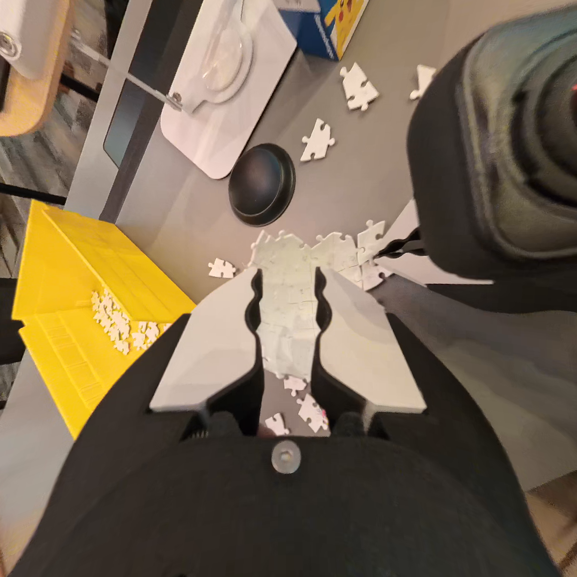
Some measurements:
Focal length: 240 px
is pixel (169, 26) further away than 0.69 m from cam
no

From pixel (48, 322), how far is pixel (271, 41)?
0.533 m

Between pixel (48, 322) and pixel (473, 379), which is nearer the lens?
pixel (473, 379)

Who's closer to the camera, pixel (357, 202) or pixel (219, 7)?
pixel (357, 202)

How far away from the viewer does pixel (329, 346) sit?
0.079 m

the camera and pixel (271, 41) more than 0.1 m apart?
yes

